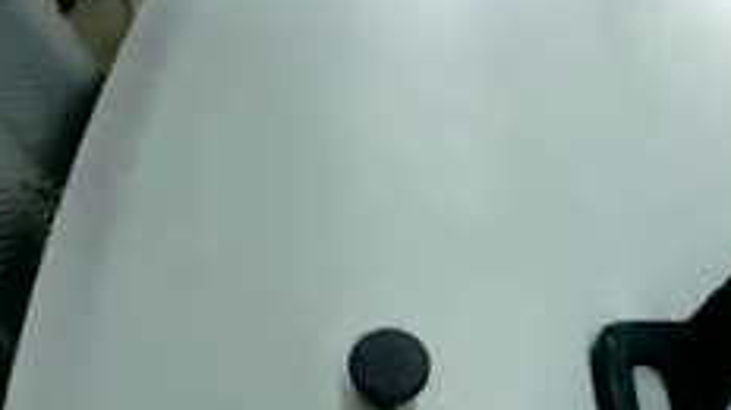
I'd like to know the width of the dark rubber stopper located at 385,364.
0.018 meters

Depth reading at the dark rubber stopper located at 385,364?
0.151 meters

